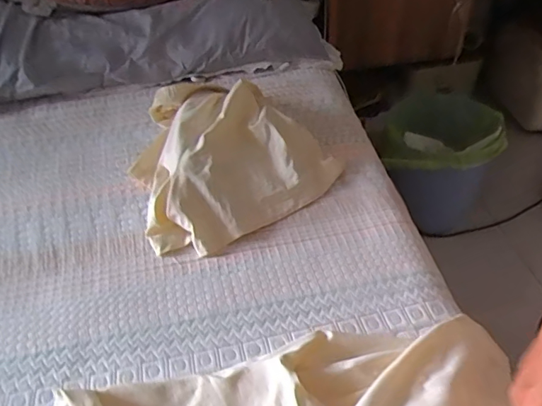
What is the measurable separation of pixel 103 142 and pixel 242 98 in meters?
0.22

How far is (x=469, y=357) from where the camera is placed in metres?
0.46

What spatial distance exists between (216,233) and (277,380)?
0.651ft

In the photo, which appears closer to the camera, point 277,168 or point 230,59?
point 277,168

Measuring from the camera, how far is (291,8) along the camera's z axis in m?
0.87

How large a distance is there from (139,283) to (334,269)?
0.710ft

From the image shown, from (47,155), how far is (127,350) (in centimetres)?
36.6

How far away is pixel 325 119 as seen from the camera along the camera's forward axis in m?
0.77

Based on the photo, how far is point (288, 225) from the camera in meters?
0.60

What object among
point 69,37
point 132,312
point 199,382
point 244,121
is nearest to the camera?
point 199,382

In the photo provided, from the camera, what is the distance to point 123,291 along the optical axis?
535mm

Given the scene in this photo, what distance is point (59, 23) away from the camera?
2.591ft

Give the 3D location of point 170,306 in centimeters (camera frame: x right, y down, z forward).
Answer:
(-10.6, 10.9, 52.1)

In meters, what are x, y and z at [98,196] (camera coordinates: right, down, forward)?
(-0.227, -0.008, 0.652)

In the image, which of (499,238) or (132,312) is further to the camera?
(499,238)

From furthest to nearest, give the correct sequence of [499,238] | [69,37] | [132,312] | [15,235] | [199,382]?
1. [499,238]
2. [69,37]
3. [15,235]
4. [132,312]
5. [199,382]

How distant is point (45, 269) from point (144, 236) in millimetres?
116

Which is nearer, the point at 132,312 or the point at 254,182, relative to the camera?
the point at 132,312

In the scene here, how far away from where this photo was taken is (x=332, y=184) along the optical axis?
2.137 ft

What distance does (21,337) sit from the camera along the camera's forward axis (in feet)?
1.64

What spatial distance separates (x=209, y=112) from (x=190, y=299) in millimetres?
277

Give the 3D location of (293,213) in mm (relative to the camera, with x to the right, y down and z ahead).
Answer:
(28, 14, 615)

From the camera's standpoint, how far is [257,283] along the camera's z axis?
0.54 m
